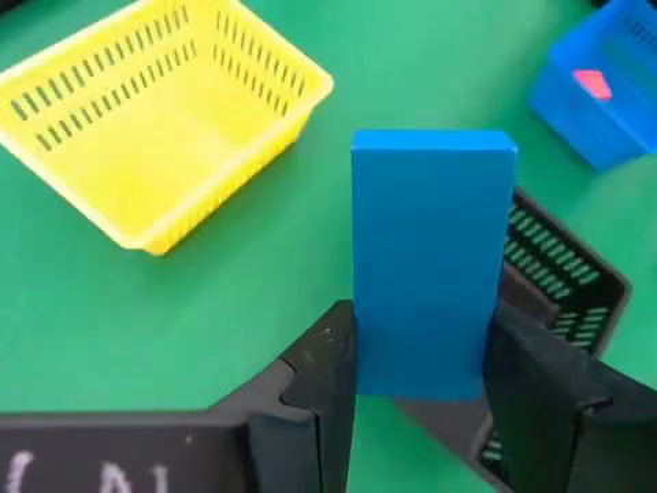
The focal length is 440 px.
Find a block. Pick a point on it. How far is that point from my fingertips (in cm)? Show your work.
Where the fingertips would meet: at (417, 328), depth ≈ 11.0 cm
Block: at (431, 175), depth ≈ 8.1 cm
Ahead = object depth - fingertip depth = 8.1 - 11.0 = -2.9 cm
Right of the fingertips ≈ 0.0 cm
Down from the fingertips ≈ -3.3 cm
Straight-line distance = √(ahead² + right² + down²) = √((-2.9)² + 0.0² + (-3.3)²) = 4.4 cm
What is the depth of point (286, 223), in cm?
28.2
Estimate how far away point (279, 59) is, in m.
0.27
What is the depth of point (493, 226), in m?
0.09
